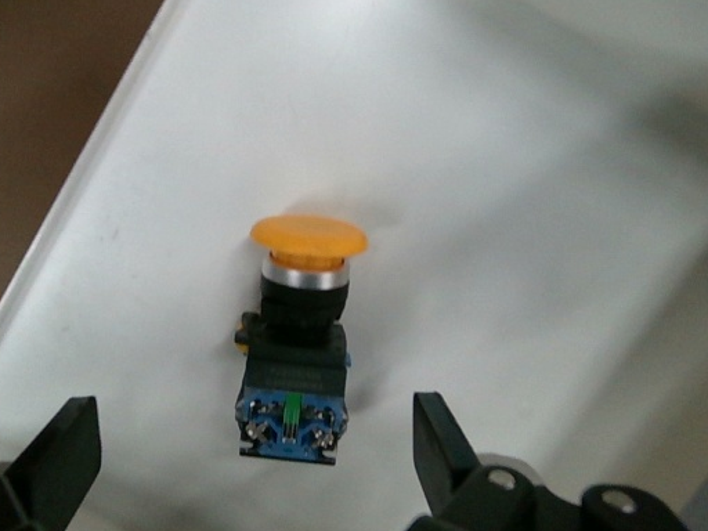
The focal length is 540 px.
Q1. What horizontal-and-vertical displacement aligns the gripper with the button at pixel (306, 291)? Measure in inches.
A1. Slide 0.6 inches right and 1.3 inches up.

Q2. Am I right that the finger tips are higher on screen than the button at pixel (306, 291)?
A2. No.

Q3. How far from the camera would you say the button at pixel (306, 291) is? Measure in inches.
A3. About 6.8 inches from the camera.

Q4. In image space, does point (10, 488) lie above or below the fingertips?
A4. In the photo, point (10, 488) is below the fingertips.

